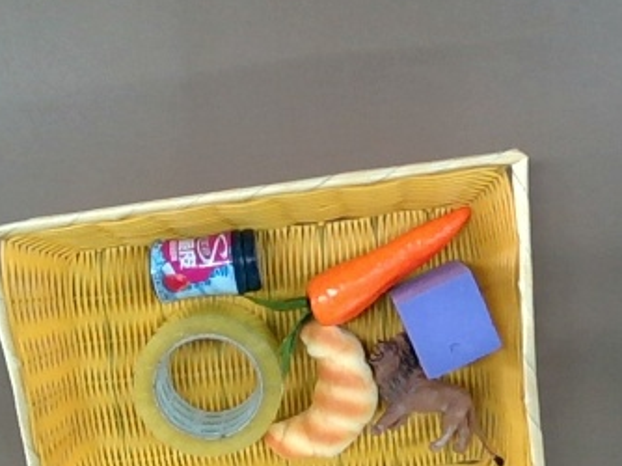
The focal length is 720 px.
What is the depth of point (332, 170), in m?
0.565
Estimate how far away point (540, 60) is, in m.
0.552
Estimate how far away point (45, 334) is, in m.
0.559
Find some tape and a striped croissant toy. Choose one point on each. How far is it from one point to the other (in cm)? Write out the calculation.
Tape: pixel (196, 431), depth ≈ 55.3 cm
Striped croissant toy: pixel (321, 431), depth ≈ 56.2 cm
Gap in the image plane ≈ 9.6 cm
Depth gap = 56.2 − 55.3 = 0.9 cm
Distance = √(gap in the image plane² + depth gap²) = √(9.6² + 0.9²) = 9.6 cm
